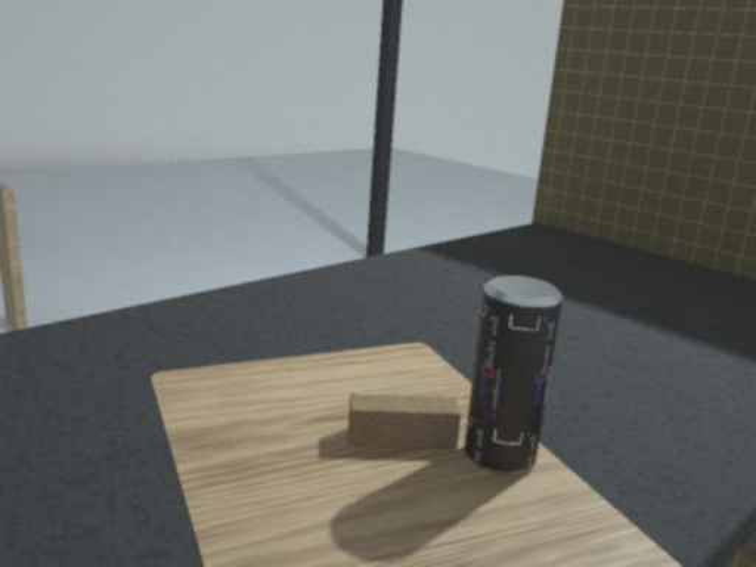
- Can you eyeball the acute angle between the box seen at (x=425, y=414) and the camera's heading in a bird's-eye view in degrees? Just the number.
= 85
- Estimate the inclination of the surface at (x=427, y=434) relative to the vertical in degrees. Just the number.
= 0
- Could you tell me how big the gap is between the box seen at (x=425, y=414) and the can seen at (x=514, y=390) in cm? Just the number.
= 0.5
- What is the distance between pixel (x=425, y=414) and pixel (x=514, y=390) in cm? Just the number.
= 7.4
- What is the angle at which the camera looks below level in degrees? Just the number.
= 19
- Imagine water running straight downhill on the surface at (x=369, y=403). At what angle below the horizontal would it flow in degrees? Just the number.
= 1
